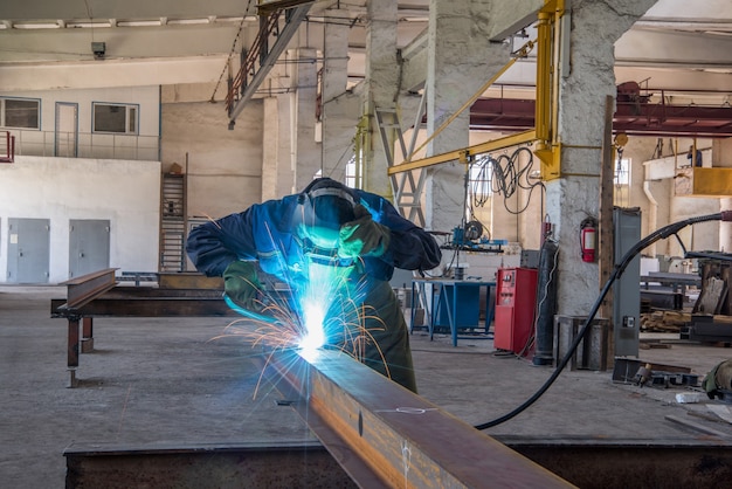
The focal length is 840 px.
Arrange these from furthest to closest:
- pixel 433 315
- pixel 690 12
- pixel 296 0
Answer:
pixel 690 12
pixel 433 315
pixel 296 0

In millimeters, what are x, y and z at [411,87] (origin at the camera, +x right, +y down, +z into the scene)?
(743, -2594, 13828)

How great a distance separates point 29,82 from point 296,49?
23.4 ft

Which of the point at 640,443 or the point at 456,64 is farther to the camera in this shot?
the point at 456,64

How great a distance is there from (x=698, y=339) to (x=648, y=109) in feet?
24.4

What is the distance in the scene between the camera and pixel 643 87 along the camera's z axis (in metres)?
18.7

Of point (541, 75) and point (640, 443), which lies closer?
point (640, 443)

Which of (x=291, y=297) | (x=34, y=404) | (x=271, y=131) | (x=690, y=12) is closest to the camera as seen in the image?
(x=291, y=297)

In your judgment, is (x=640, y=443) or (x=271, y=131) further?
(x=271, y=131)

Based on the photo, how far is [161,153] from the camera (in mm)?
23625

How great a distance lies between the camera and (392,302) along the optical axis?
4.00 metres

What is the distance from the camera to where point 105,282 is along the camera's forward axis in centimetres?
958

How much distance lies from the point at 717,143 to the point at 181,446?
73.4 ft

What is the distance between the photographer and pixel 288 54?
64.1 ft

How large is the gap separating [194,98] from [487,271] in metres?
9.84

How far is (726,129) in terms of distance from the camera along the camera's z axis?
17922mm

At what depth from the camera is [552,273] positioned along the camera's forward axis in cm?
799

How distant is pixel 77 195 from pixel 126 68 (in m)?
3.38

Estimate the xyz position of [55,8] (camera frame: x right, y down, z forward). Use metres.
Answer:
(-5.75, -4.36, 15.52)

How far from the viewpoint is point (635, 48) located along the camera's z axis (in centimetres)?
1630

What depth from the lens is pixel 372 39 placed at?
1393 cm

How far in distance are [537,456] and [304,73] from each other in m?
15.0

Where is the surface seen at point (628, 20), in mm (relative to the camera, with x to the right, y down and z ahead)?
(2539, -2166, 8109)
